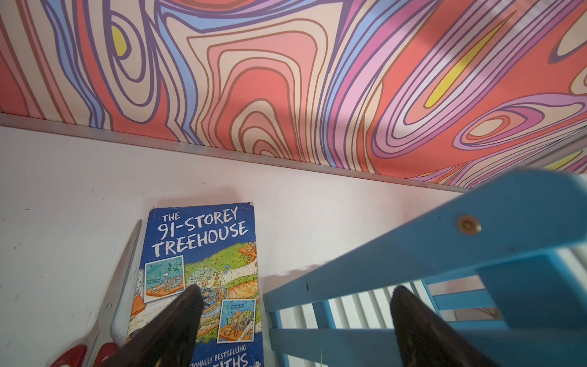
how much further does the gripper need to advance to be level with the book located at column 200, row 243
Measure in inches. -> It's 5.3 in.
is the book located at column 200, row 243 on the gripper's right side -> No
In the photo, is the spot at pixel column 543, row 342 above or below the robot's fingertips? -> In the photo, the spot at pixel column 543, row 342 is below the robot's fingertips.
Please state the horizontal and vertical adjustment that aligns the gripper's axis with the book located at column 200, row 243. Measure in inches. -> You'd move 4.6 in left and 3.8 in down.
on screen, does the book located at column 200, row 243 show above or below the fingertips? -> The book located at column 200, row 243 appears above the fingertips in the 2D image.
